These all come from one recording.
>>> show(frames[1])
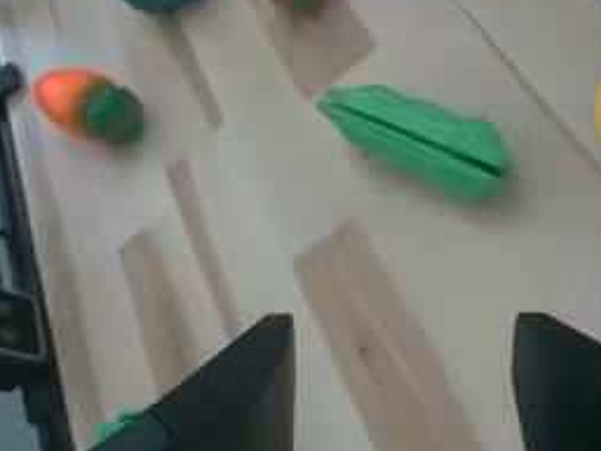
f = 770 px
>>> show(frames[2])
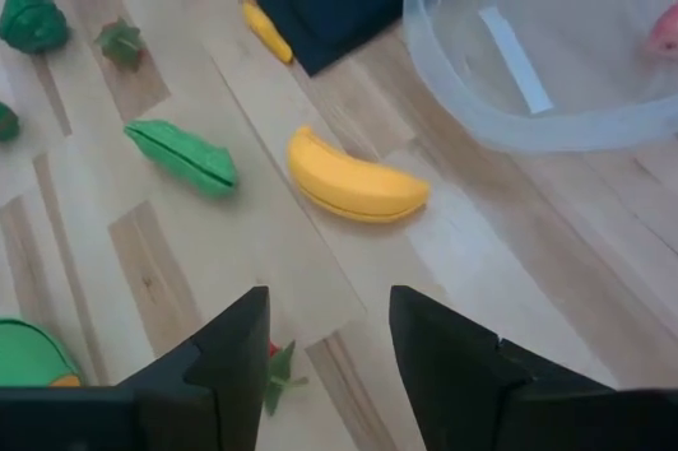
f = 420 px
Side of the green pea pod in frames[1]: right.
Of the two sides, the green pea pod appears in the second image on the left.
